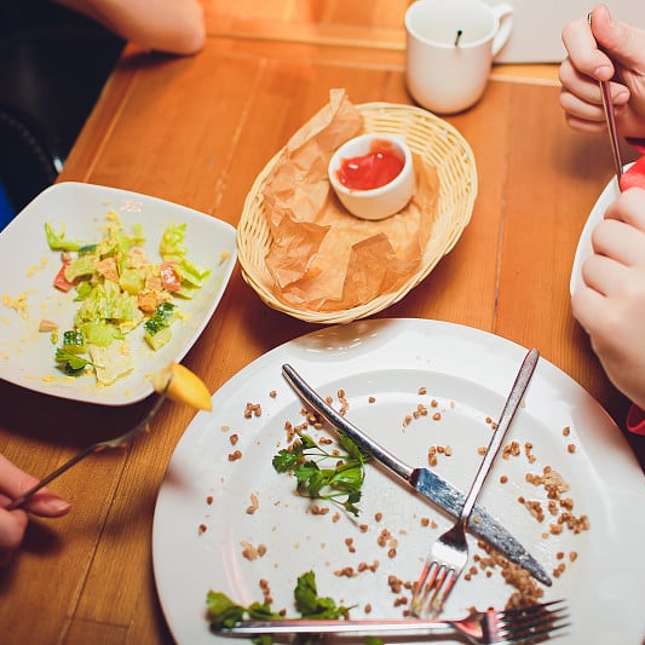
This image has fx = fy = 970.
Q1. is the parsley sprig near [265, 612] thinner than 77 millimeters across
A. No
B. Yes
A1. B

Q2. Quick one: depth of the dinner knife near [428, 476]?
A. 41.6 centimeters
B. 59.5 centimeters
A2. B

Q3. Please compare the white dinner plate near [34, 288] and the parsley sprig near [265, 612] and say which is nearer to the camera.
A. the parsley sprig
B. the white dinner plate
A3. A

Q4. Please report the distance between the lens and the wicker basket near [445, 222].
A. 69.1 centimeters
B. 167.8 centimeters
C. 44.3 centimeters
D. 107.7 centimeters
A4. A

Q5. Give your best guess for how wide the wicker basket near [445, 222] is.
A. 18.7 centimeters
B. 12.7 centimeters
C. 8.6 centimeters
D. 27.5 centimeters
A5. A

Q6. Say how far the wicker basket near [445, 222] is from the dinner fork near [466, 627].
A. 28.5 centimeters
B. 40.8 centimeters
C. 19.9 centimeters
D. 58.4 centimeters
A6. A

